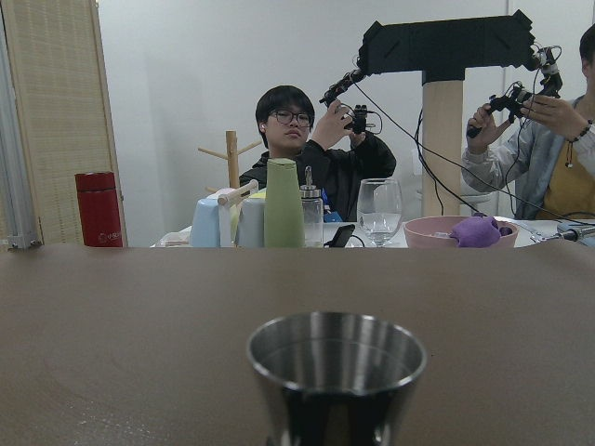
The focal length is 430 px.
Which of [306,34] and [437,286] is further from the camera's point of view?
[306,34]

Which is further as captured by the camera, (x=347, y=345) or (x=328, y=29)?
(x=328, y=29)

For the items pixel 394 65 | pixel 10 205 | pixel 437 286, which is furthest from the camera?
pixel 394 65

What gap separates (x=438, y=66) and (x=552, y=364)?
97.8 cm

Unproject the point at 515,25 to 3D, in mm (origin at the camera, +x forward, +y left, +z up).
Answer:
(1074, -542, 499)

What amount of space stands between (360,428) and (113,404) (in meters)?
0.186

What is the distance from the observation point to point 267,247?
2.417ft

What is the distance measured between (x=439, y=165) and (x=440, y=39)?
32.3 centimetres

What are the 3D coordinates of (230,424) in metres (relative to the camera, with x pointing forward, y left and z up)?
(0.267, 0.042, -0.123)

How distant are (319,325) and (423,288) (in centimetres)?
24.5

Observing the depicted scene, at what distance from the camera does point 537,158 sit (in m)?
1.484

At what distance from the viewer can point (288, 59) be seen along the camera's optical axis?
240.2cm

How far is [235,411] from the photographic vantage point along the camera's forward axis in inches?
11.01

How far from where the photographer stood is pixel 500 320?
392mm

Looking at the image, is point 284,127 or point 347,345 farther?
point 284,127

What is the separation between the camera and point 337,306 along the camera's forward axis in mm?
439

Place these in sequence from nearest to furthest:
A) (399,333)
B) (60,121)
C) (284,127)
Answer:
(399,333), (284,127), (60,121)

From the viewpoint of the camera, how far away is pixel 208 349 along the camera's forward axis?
362 millimetres

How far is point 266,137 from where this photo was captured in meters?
1.356

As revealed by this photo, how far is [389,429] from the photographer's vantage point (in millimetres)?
206

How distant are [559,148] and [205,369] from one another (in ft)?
4.814

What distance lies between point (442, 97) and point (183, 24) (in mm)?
1810

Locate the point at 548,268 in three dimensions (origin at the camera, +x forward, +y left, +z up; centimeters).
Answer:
(52.2, -30.2, -5.2)
